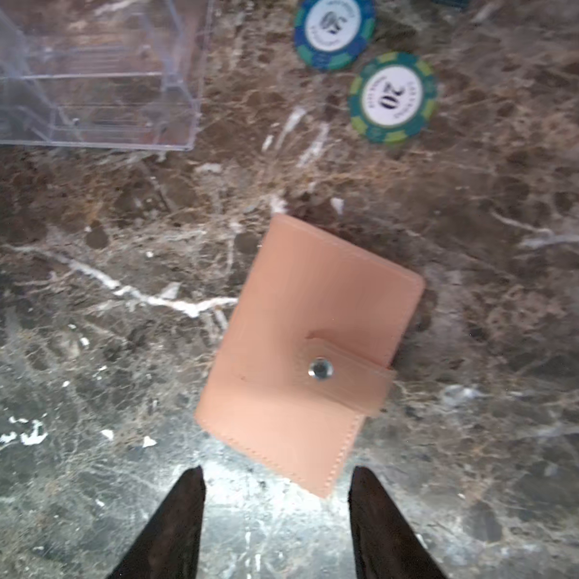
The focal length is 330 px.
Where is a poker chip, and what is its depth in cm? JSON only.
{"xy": [333, 27], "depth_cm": 16.2}
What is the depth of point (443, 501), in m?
0.153
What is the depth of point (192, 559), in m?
0.083
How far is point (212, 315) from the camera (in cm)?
18.1
